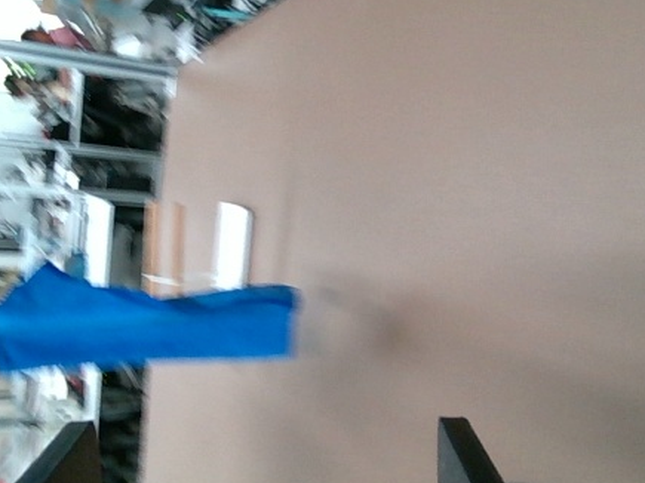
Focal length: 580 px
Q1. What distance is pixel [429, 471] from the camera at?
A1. approximately 50.5 cm

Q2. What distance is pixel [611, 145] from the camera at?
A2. approximately 36.7 cm

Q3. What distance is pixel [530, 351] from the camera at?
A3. approximately 41.7 cm

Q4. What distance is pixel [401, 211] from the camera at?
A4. approximately 56.1 cm

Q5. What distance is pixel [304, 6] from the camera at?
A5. approximately 77.0 cm

